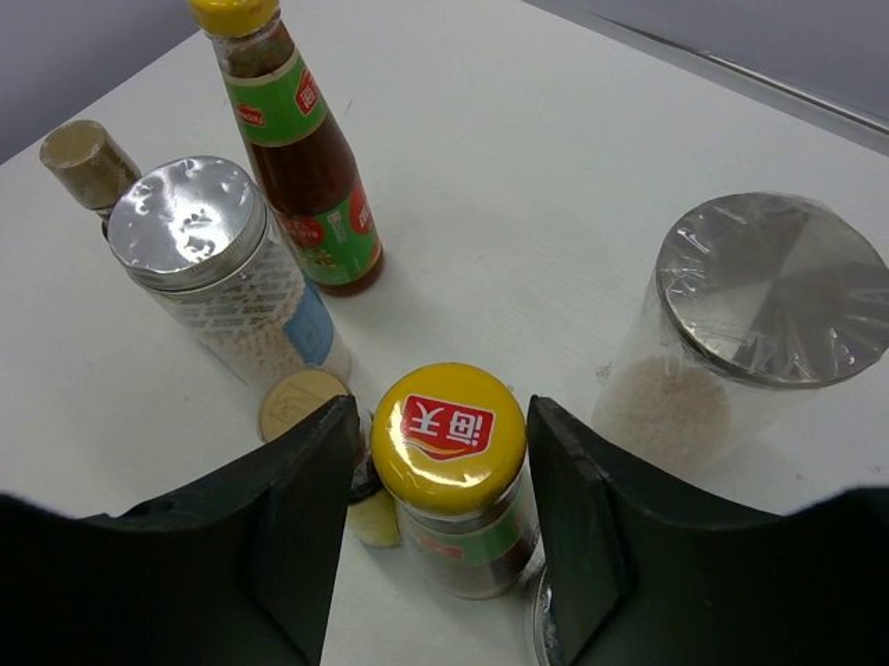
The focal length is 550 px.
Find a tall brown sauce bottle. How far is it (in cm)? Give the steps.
Location: (299, 153)
Edges: (247, 153), (335, 120)
Size in pixels = √((335 - 247)² + (153 - 120)²) = 94 px
True size ≈ 4.4 cm
Distance = focal length × true size / size in pixels = 550 × 4.4 / 94 = 25.7 cm
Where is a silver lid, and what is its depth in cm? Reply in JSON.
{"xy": [736, 333], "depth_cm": 15.8}
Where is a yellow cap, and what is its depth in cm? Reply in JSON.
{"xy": [452, 444], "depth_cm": 10.9}
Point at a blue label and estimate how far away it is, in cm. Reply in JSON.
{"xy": [310, 328], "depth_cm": 26.0}
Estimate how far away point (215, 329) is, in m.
0.224
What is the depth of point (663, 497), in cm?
7.7
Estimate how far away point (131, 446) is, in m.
0.316
